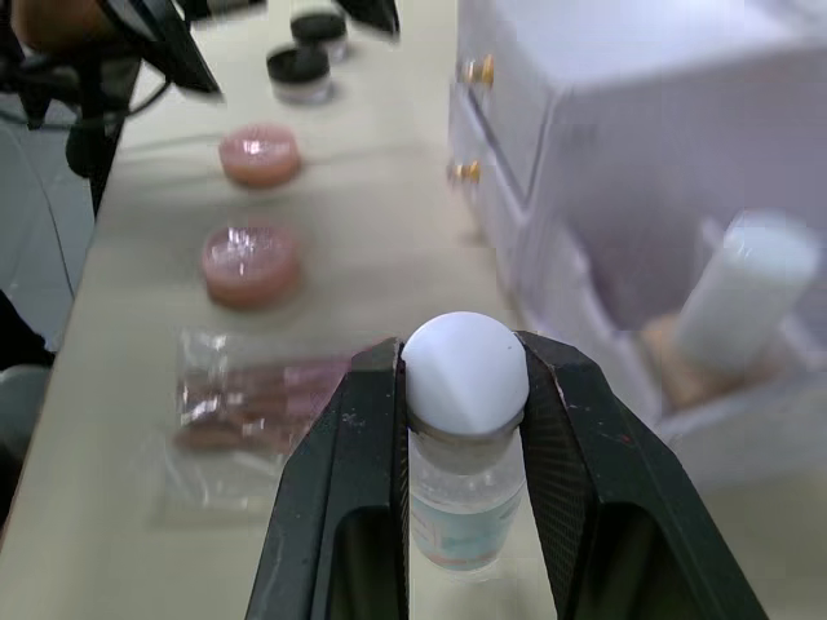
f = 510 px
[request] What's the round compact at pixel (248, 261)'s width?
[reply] 51 millimetres
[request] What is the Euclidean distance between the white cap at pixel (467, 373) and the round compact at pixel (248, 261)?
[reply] 213 millimetres
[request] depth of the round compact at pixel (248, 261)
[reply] 270 millimetres
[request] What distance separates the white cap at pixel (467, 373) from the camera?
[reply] 83 millimetres
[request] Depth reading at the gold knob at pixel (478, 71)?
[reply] 257 millimetres
